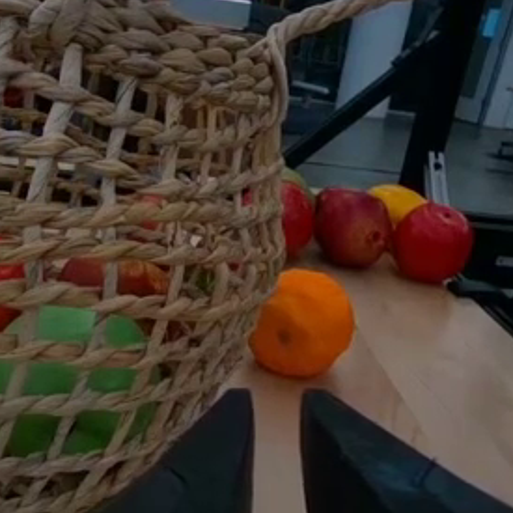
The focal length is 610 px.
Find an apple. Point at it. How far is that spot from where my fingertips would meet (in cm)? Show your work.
Where the fingertips would meet: pixel (286, 424), depth ≈ 11.0 cm
Apple: pixel (351, 215), depth ≈ 62.9 cm
Forward = object depth - fingertip depth = 62.9 - 11.0 = 51.9 cm
Right of the fingertips ≈ 11.6 cm
Down from the fingertips ≈ -12.6 cm
Straight-line distance = √(forward² + right² + down²) = √(51.9² + 11.6² + (-12.6)²) = 54.7 cm
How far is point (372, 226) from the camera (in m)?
0.626
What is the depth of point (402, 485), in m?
0.070
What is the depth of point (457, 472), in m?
0.358
